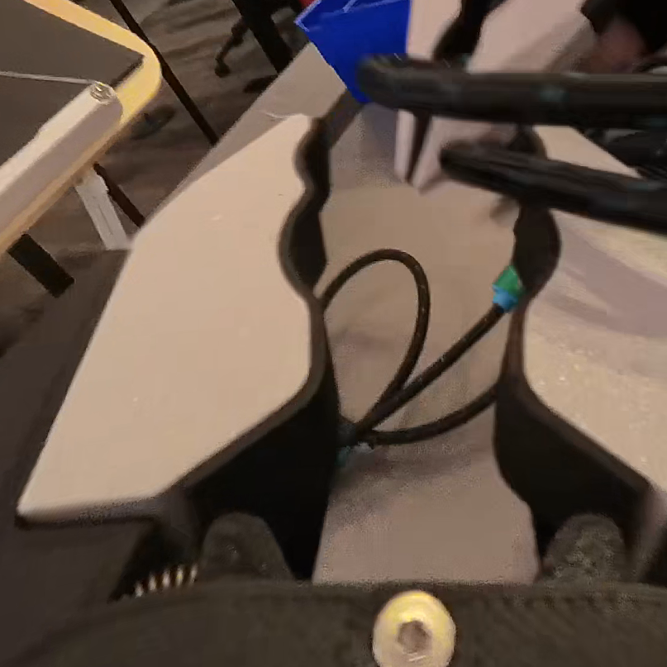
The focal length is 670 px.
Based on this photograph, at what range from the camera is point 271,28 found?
101.08 inches

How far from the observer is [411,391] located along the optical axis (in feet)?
1.08

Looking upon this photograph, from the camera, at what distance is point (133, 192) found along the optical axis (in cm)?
275.5

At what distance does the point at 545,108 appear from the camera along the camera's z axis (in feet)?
0.29

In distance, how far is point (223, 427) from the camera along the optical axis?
0.244ft

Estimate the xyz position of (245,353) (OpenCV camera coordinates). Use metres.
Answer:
(-0.010, 0.001, 0.081)

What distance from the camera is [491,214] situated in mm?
425

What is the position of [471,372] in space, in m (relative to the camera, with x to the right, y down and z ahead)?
(0.074, 0.017, 0.357)

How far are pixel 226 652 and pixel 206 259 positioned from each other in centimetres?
5.0

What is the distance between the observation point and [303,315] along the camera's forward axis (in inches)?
3.31

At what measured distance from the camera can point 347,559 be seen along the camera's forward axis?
1.088 feet

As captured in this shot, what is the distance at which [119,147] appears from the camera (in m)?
3.25

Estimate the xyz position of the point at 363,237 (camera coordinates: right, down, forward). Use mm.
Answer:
(23, -73, 479)
